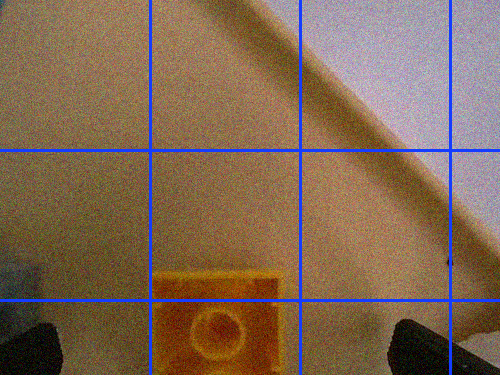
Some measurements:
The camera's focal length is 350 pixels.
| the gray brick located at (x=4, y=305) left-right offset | Left by 7 centimeters |
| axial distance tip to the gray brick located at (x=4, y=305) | 1 centimeter |
